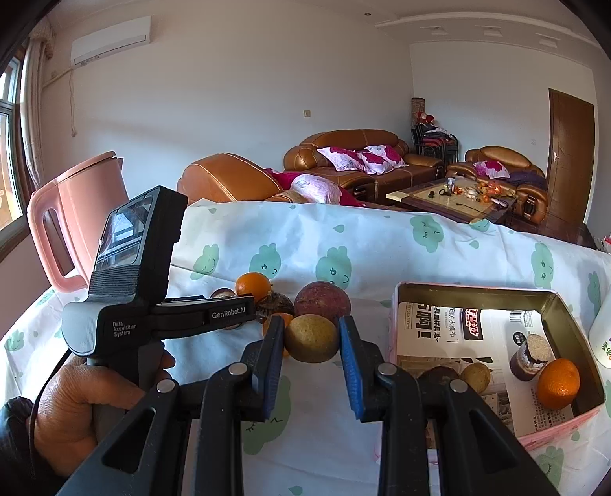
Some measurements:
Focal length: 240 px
| pixel 165,203 or the pink tin box at 475,289 farther away | The pink tin box at 475,289. |
| pixel 132,250 distance from viewpoint | 117 mm. |
| pixel 152,142 camera distance | 1749 mm. |
| pixel of the yellow-brown round fruit | 312,338 |
